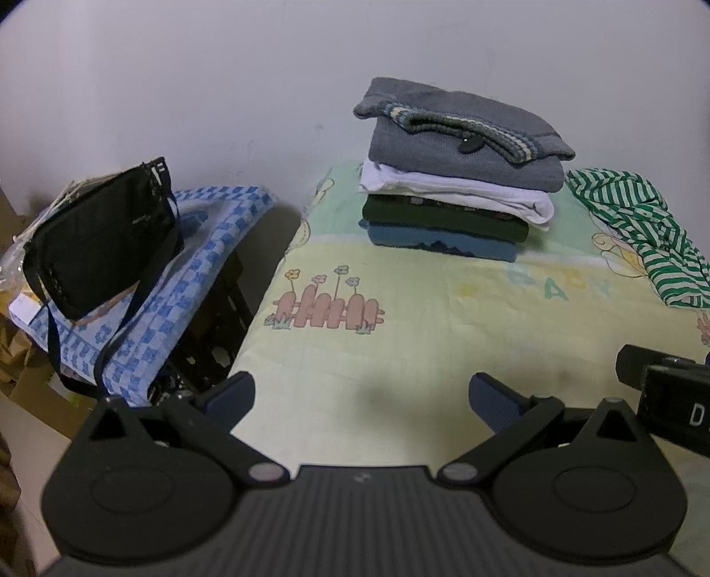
The range from the camera to point (384,112) is 30.1cm.
When point (403,404) and point (615,475) are compared by camera distance, the farther is point (403,404).
The distance between the lens and point (102,351) is 34.2cm.
From the lens, point (438,439) is about 26.4cm away.
The distance from the camera to point (225,112) comes out to 53.3cm.
